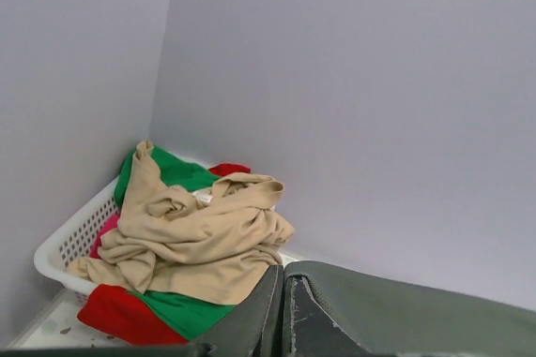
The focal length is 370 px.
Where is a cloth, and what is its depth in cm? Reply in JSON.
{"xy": [176, 243], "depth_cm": 48.2}
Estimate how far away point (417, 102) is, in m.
0.597
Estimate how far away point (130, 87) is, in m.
0.562
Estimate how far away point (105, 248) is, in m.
0.524
